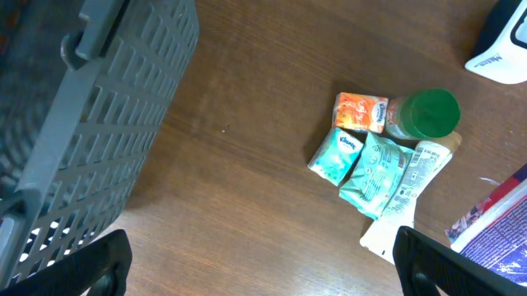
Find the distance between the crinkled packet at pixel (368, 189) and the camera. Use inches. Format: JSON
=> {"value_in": 15.1}
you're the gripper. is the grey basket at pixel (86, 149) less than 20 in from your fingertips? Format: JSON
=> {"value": true}
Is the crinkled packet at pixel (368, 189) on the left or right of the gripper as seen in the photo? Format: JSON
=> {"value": "right"}
